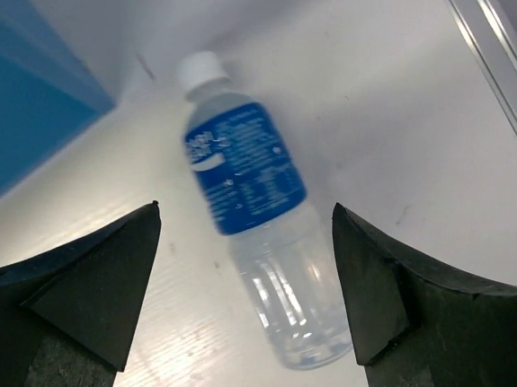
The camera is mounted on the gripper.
How long is the Pocari Sweat bottle (mm)? Roughly 256 millimetres.
Does a 90 millimetres opening suffice to grasp the Pocari Sweat bottle across its width? Answer yes or no. Yes
